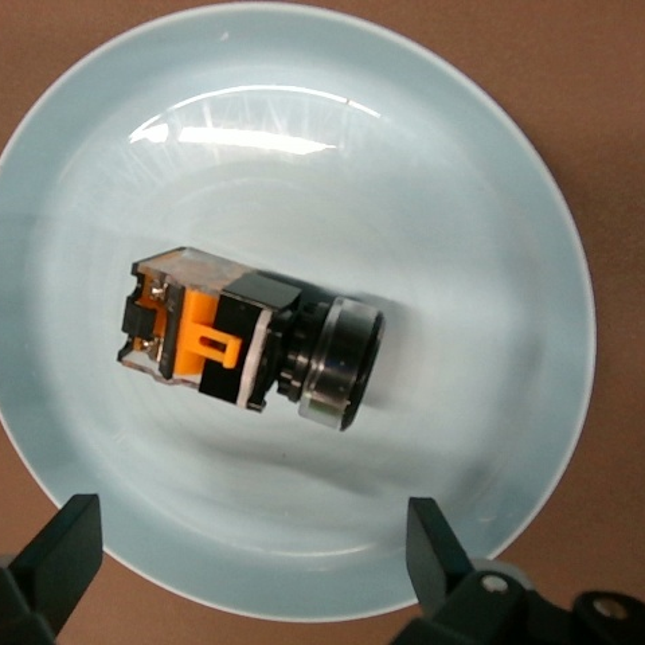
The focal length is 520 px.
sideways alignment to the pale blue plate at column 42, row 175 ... 2.5 in left
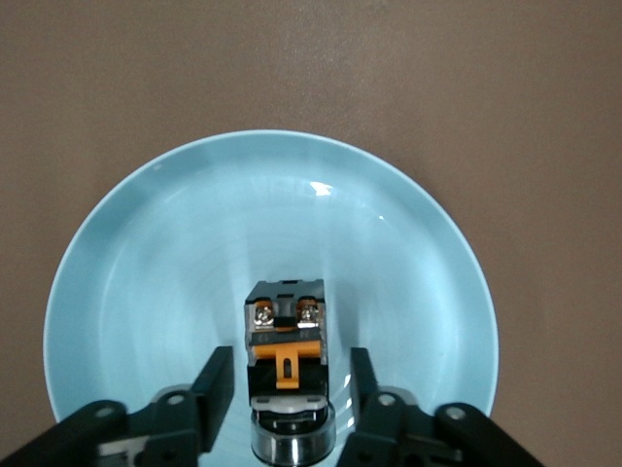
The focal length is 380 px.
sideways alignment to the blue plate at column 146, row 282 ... 2.5 in left
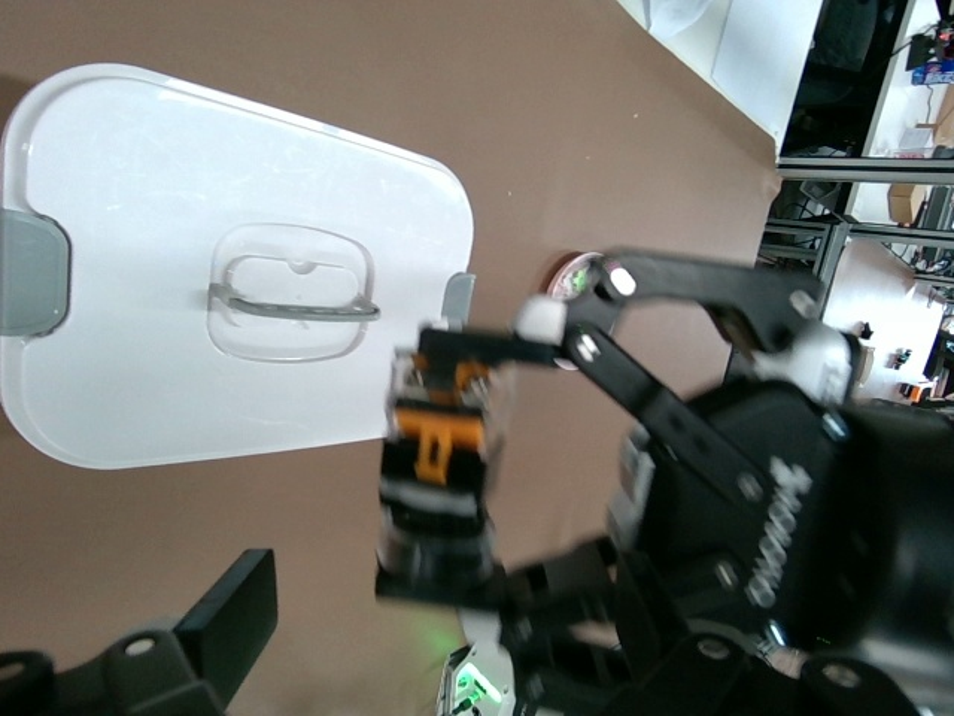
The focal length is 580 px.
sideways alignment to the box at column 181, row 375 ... 7.2 in left
